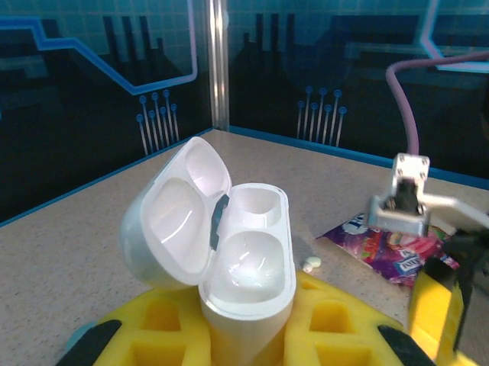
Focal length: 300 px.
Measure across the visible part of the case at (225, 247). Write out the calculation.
Physical size ~ 3.8 cm
Endpoints: (149, 184), (291, 302)
Size in pixels = sqrt((291 - 149)**2 + (302 - 184)**2) = 185 px
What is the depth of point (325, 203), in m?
0.526
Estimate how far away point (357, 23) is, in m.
0.632
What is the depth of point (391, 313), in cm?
32.8
